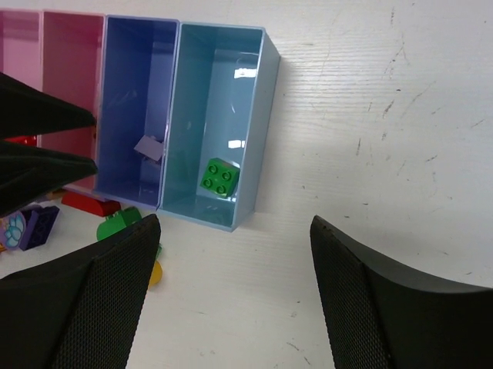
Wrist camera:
### is the pink bins at pixel (72, 77) more right than the gripper fingers
Yes or no?
No.

### How much further along its pointing direction must the tool tip go to reach the level of the pink bins at pixel (72, 77) in m? No need to be exact. Tell me briefly.
Roughly 0.22 metres.

